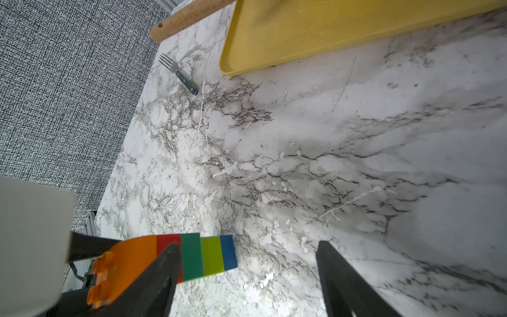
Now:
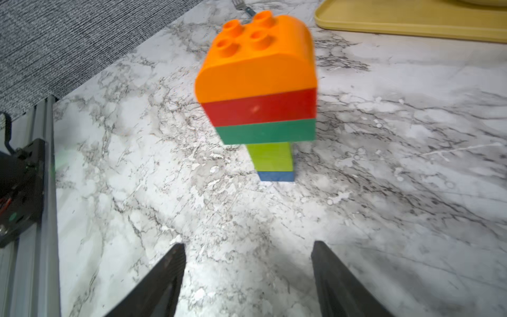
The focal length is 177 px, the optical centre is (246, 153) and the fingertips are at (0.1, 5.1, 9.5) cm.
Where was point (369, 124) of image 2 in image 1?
[278, 189]
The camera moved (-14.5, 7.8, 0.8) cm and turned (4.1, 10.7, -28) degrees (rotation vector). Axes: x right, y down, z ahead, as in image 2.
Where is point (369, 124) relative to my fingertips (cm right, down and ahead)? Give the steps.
In image 1: (278, 189)
Lens distortion: small
Without the rotation = (278, 189) rotated by (-4.1, -10.7, 28) degrees = (222, 205)
Disparity in x = 222 - 369 = -147 px
Pixels from centre = 222 - 246 = -24 px
Depth = (focal length * move right - pixels from centre * move ahead) / disparity = (177 * (-14.5) - (-24) * 0.8) / (-147) = (-2566.5 - (-19.2)) / (-147) = -2547.3 / (-147) = 17.3 cm
Right of the camera ≈ 11.9 cm
Down from the camera ≈ -2.7 cm
Offset = (right, down, depth) - fingertips = (11.9, -2.7, 17.3) - (0.1, 5.1, 9.5) = (11.8, -7.8, 7.8) cm
If I closed now, would that point be between the fingertips? no
